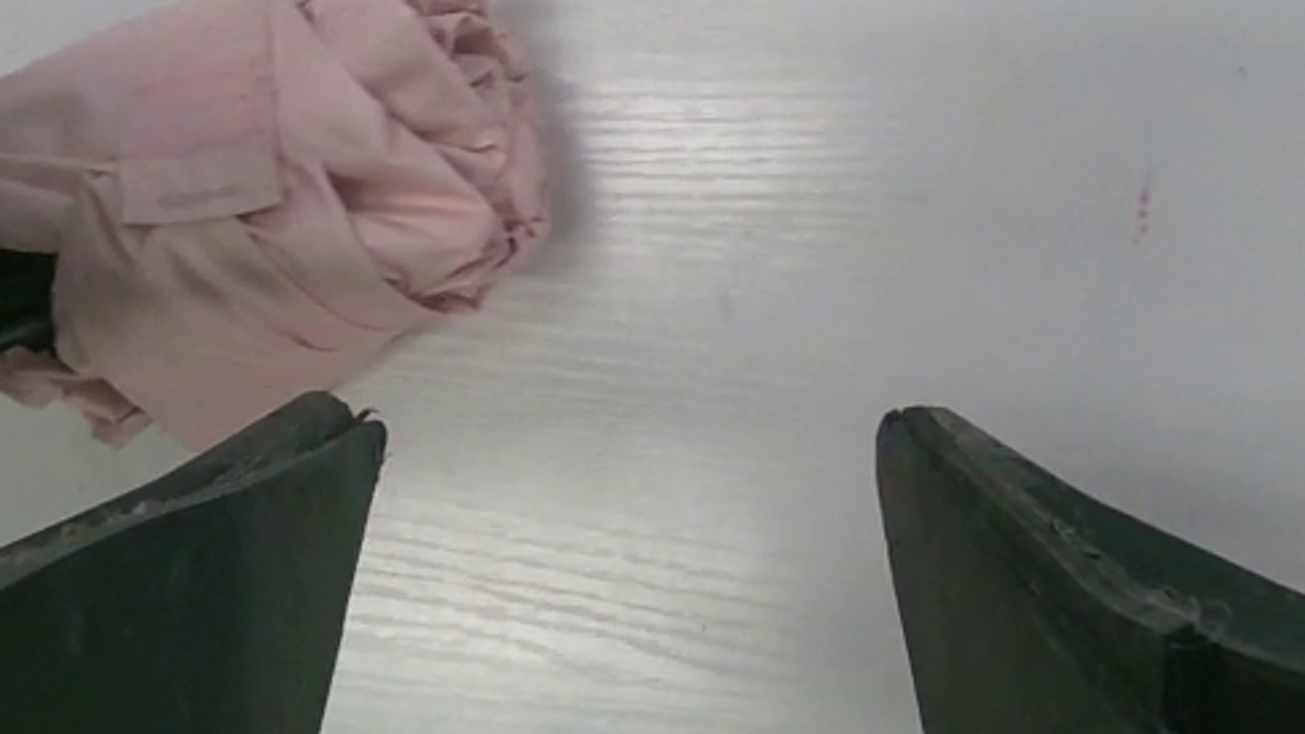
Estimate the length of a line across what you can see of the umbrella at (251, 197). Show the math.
Physical size ≈ 10.2 cm
Opposite edges: (54, 283), (526, 80)
Apparent size = √((526 − 54)² + (283 − 80)²) = 514 px
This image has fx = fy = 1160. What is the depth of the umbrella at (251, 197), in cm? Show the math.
Depth = focal length × physical size ÷ apparent size = 1160 × 10.2 ÷ 514 = 23.0 cm
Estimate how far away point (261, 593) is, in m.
0.107
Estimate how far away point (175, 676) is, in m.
0.088
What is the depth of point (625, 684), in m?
0.269
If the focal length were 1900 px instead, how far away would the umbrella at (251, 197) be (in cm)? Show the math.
Depth = focal length × physical size ÷ apparent size = 1900 × 10.2 ÷ 514 = 37.7 cm
